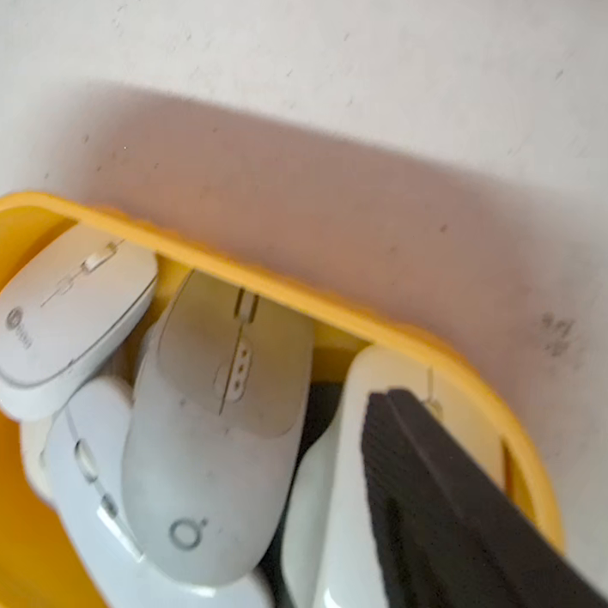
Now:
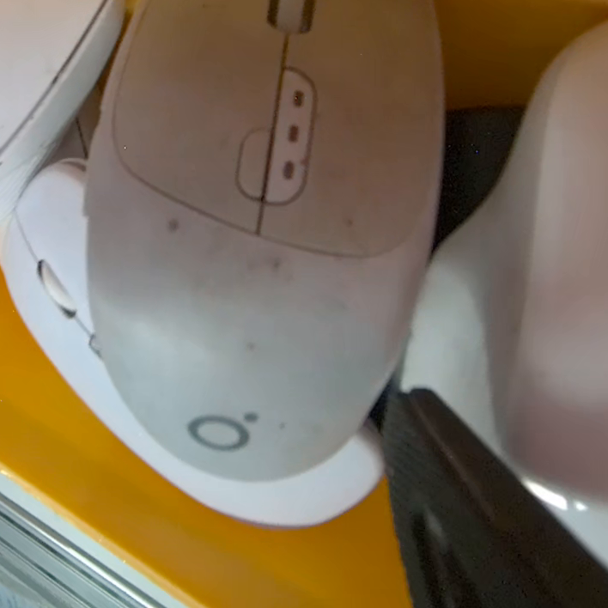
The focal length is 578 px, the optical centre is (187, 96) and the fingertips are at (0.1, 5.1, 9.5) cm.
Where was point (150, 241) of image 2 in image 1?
[169, 409]
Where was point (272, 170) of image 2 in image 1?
[230, 384]
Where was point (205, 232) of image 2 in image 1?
[195, 409]
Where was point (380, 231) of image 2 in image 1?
[276, 424]
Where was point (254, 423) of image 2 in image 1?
[205, 527]
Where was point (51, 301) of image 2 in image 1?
[80, 471]
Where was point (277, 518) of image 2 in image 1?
out of view
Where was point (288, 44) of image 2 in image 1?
[242, 327]
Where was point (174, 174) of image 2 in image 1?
[184, 378]
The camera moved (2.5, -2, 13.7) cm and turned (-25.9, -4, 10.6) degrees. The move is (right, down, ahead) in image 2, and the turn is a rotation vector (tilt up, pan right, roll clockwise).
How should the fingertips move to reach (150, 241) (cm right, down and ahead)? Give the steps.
Same point in image 1: (169, 409)
Lens distortion: small, but non-square pixels can throw off triangulation
Estimated depth ≈ 9.9 cm
Right of the camera ≈ -0.6 cm
Down from the camera ≈ 2.3 cm
From the fingertips = (right, down, depth) - fingertips = (-0.6, 2.3, 9.9) - (0.1, 5.1, 9.5) = (-0.7, -2.8, 0.4) cm
Would closing now pinch that exact spot? no
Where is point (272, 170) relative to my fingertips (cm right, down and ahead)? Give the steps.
Same point in image 1: (230, 384)
Lens distortion: small, but non-square pixels can throw off triangulation
Estimated depth ≈ 9.8 cm
Right of the camera = (x - centre x) * depth / focal length = (272 - 187) * 9.8 / 578 = 1.4 cm
Down from the camera = (y - centre y) * depth / focal length = (170 - 96) * 9.8 / 578 = 1.3 cm
From the fingertips = (right, down, depth) - fingertips = (1.4, 1.3, 9.8) - (0.1, 5.1, 9.5) = (1.3, -3.8, 0.3) cm
Would closing now pinch that exact spot? no
